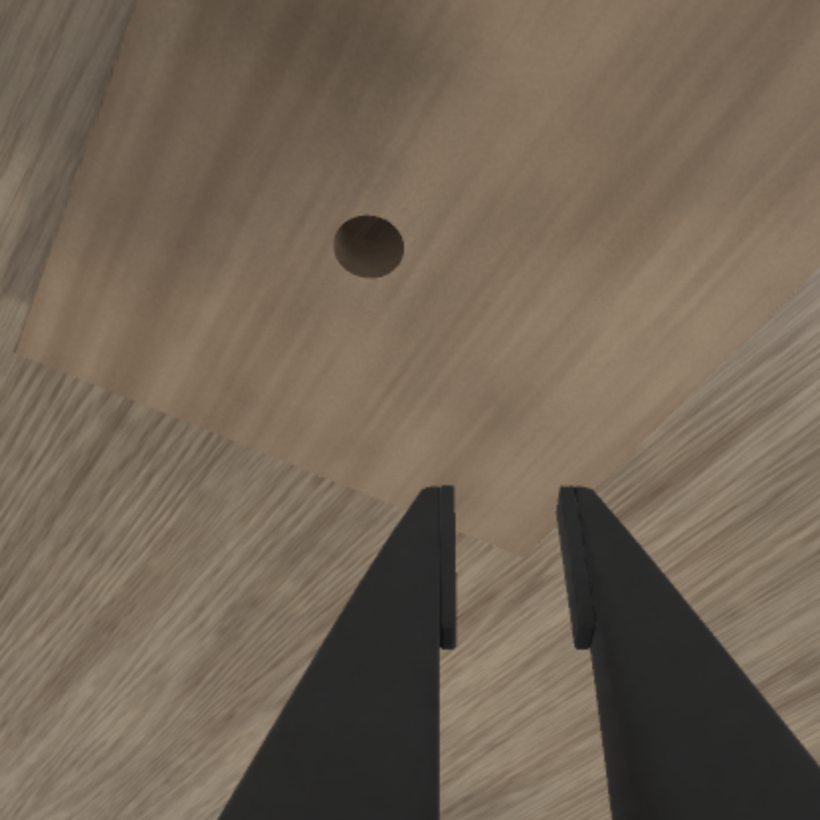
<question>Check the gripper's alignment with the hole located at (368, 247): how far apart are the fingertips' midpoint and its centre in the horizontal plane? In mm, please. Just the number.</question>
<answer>25</answer>
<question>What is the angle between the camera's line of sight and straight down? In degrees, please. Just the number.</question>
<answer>40</answer>
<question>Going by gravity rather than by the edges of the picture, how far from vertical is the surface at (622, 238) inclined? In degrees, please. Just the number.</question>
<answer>90</answer>
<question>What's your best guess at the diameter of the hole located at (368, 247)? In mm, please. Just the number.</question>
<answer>15</answer>
